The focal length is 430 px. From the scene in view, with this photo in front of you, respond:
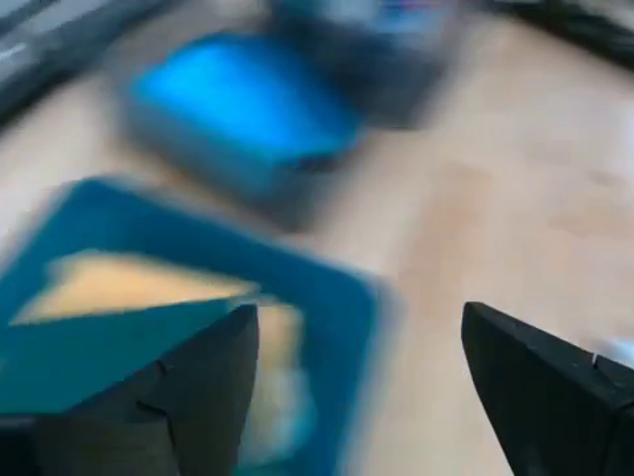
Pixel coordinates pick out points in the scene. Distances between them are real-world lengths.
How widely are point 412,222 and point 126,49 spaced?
28.2cm

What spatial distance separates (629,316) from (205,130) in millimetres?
350

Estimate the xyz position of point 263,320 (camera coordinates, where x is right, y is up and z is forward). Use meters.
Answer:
(-0.027, -0.042, 0.218)

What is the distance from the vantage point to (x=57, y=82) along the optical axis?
1.090 ft

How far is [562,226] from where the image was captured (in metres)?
0.37

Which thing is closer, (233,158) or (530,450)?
(530,450)

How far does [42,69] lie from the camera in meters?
0.33

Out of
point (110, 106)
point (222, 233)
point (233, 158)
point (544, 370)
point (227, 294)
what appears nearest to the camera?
point (544, 370)

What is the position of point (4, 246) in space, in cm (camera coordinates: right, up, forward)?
(-19.4, -0.5, 26.4)

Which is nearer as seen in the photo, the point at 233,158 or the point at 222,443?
the point at 222,443

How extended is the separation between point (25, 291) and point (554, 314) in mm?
344

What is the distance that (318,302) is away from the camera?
269 mm

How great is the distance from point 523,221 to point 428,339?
14.9 cm

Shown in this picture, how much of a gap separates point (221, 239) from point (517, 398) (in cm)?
19.9

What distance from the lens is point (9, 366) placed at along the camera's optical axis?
20.5 centimetres

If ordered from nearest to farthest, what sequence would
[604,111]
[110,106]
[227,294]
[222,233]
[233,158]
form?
[227,294] → [222,233] → [233,158] → [110,106] → [604,111]

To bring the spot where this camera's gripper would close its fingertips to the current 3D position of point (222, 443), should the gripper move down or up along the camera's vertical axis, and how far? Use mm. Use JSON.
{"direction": "down", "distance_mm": 18}

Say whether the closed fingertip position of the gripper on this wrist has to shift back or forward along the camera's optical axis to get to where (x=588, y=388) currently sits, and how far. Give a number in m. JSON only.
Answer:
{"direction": "back", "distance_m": 0.046}

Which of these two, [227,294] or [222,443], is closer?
[222,443]

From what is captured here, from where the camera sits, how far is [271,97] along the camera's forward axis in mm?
292

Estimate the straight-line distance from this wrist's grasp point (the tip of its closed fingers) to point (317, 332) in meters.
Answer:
0.16

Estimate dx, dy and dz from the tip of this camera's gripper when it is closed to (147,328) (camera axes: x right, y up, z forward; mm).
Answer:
(-93, -24, 99)

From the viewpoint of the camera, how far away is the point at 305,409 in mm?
243

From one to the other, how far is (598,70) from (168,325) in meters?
0.56

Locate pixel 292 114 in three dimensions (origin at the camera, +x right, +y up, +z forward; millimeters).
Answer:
(-16, 82, 287)

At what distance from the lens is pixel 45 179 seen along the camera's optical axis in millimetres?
294

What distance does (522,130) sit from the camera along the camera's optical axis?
0.42 m
